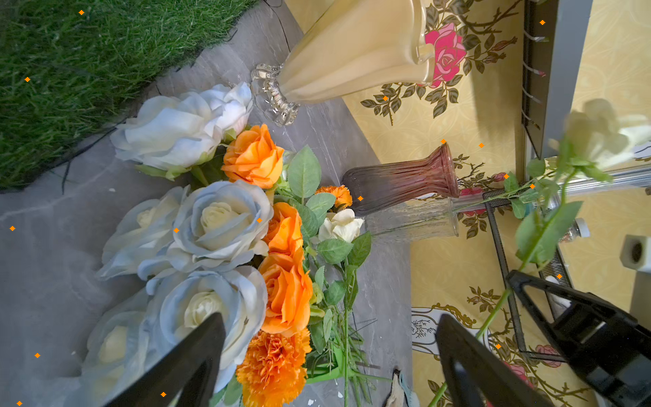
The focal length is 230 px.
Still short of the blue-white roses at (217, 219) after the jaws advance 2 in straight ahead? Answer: Yes
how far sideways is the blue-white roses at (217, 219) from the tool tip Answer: I'd say 3.3 in to the left.
